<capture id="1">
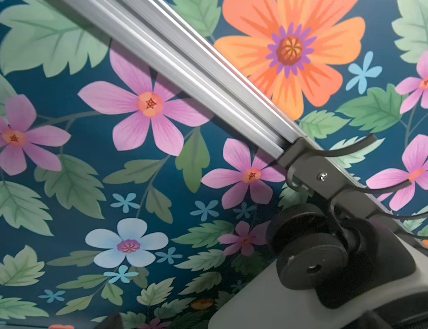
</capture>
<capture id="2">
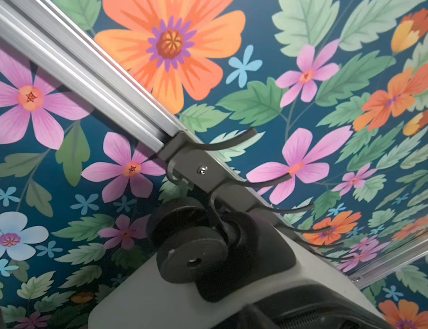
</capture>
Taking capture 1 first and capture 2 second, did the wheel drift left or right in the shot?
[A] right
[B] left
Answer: [B] left
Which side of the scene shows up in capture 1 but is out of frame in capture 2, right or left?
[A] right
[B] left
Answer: [B] left
